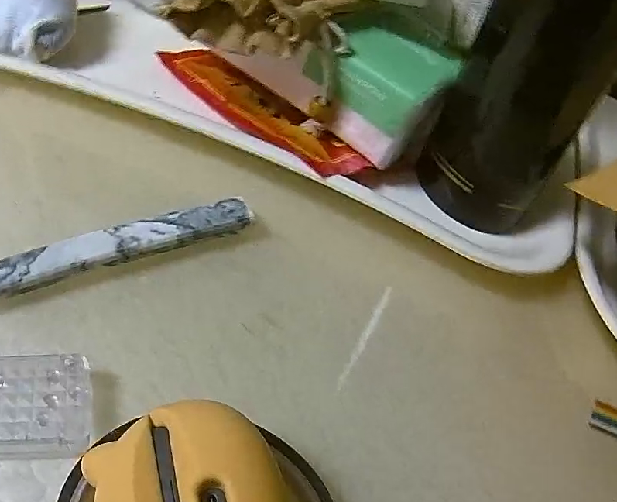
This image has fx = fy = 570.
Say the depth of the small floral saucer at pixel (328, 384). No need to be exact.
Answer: not visible
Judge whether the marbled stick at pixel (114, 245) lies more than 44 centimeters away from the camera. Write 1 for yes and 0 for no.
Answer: 0
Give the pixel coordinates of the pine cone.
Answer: not in frame
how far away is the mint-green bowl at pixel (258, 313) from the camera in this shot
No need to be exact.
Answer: no mint-green bowl visible
